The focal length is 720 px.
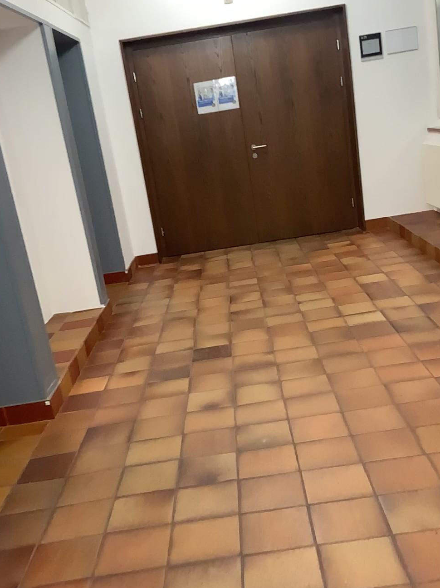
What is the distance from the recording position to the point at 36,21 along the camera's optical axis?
4.73 metres

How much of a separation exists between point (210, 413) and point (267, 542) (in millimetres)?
1173

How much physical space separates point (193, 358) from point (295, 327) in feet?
2.36

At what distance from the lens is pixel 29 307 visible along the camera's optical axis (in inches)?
149

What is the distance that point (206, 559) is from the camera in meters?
2.35

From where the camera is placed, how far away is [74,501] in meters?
2.86

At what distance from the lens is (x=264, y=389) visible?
370 cm

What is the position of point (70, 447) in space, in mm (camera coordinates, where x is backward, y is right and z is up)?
(-3380, -701, -720)

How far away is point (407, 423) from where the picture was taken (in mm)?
3072

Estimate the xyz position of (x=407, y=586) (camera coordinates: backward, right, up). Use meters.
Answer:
(-2.06, 0.54, -0.85)

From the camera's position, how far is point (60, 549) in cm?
254

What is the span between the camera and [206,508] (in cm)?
267

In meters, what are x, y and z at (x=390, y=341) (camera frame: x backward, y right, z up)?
(-4.08, 0.97, -0.27)

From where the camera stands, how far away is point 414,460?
9.02 feet
